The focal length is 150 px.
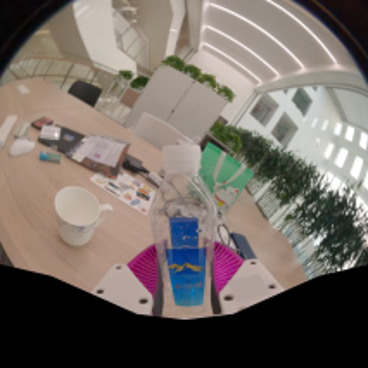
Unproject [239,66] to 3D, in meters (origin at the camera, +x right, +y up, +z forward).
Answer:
(2.733, 5.835, 5.355)

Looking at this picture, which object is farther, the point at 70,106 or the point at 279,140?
the point at 279,140

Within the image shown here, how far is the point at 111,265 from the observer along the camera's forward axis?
24.7 centimetres

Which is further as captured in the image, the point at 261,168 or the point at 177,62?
the point at 261,168

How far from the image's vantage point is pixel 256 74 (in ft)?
17.566

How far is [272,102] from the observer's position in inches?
206.13

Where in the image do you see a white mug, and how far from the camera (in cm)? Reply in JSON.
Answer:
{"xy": [82, 213], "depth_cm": 24.0}

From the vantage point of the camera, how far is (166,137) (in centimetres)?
106.9

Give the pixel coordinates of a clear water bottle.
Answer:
(185, 232)

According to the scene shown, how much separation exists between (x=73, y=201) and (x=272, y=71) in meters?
7.725

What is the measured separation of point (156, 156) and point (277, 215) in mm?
2828

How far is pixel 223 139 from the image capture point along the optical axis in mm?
3031

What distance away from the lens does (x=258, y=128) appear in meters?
5.778

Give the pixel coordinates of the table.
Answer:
[38, 178]

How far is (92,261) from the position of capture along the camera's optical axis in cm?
22.4

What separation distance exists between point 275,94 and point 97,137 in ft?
24.637

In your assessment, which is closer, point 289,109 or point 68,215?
point 68,215

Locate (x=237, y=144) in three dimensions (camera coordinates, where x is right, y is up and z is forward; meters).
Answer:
(1.162, 0.862, 3.062)

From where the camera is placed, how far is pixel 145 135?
104.9cm

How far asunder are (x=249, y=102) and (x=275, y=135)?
219.8 cm
